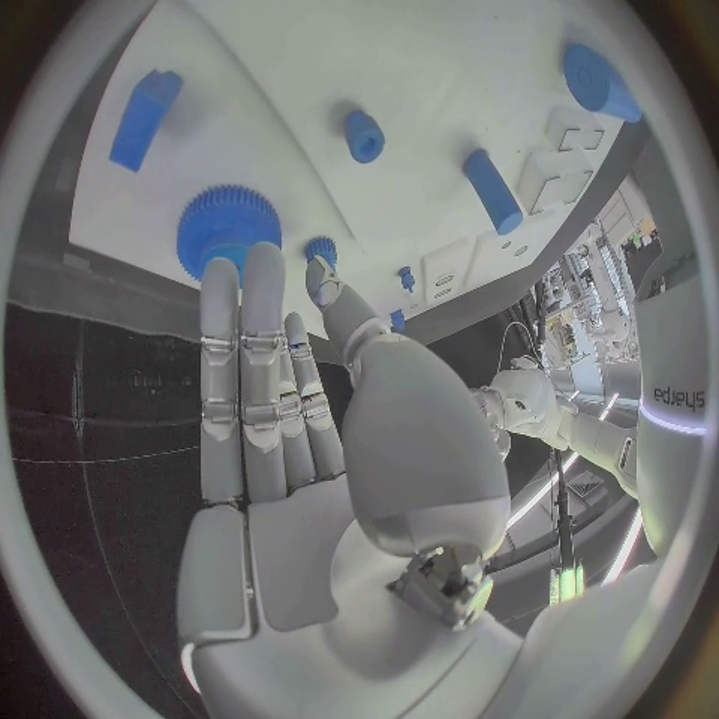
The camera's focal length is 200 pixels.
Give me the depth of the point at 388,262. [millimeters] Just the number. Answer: 181
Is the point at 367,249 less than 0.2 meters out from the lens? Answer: Yep.
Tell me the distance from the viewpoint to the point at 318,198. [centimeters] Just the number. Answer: 10.0
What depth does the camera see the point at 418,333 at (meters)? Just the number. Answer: 0.482
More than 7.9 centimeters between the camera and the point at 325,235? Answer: Yep.
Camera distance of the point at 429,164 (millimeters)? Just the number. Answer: 82
